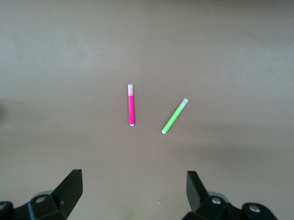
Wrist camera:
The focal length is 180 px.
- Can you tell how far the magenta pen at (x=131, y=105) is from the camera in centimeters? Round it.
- Maybe 57 centimetres.
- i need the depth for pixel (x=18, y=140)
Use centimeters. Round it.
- It's 61 centimetres away.
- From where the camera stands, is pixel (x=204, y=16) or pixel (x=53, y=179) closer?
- That would be pixel (x=204, y=16).
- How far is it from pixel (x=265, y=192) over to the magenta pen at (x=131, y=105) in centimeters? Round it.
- About 55 centimetres apart.
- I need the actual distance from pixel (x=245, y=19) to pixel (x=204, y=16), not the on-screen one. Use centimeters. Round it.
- Approximately 12 centimetres.
